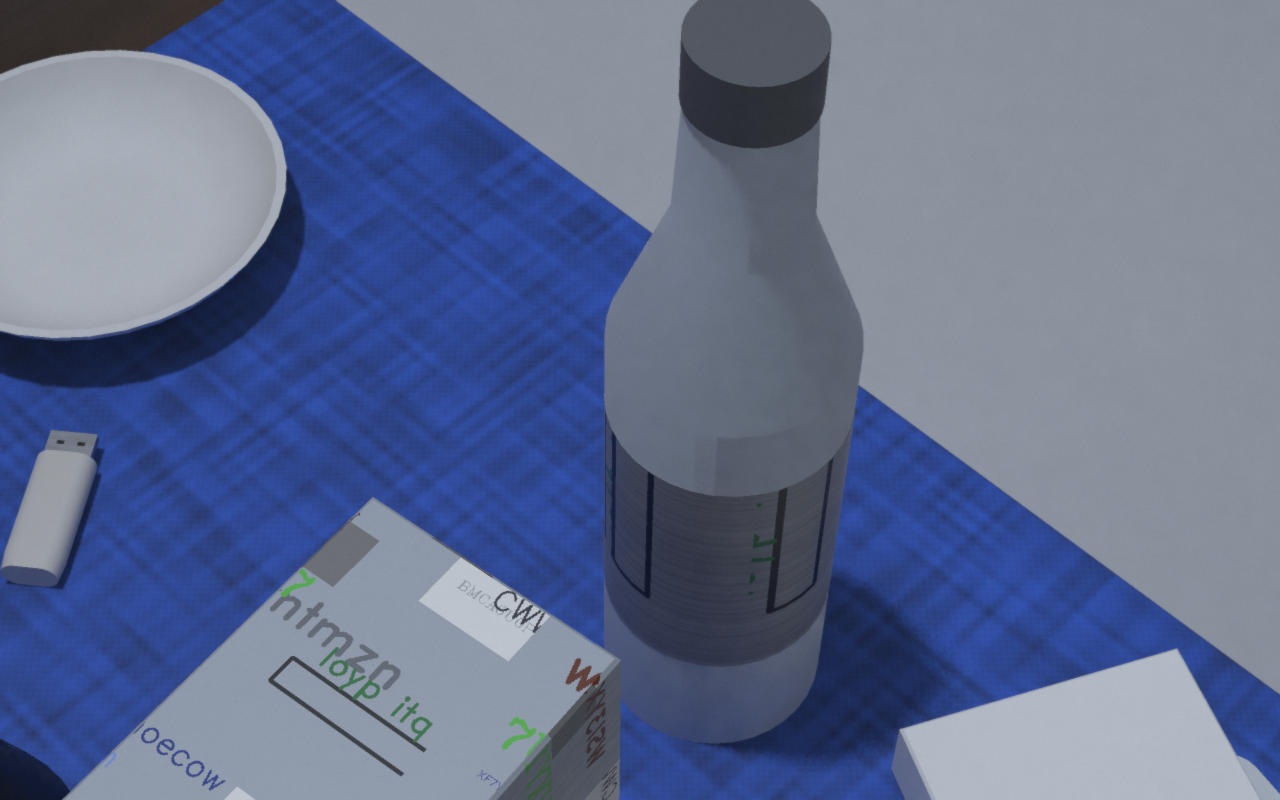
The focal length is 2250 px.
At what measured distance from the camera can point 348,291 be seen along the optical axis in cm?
70.9

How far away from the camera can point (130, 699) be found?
0.617m

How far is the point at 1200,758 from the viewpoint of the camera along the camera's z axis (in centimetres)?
58.4

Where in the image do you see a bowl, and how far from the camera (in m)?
[126,191], 0.728 m

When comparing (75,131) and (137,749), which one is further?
(75,131)

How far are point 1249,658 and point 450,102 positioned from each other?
1.050 metres

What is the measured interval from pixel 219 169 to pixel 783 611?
0.883 ft

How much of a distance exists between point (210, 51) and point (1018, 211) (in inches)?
48.15

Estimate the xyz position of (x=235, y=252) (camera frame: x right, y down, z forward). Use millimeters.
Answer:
(-126, -46, 701)

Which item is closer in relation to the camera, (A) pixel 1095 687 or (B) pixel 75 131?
(A) pixel 1095 687

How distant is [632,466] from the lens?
20.85 inches

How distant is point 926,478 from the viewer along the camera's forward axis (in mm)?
667

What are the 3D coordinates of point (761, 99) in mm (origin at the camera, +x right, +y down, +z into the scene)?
(24, -59, 441)

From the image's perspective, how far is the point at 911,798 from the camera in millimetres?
594

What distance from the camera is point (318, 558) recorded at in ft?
1.285

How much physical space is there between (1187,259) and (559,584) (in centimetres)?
133.2

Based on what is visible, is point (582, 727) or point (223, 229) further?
point (223, 229)

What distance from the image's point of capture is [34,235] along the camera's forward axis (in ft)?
2.349

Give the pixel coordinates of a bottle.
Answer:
(730,392)
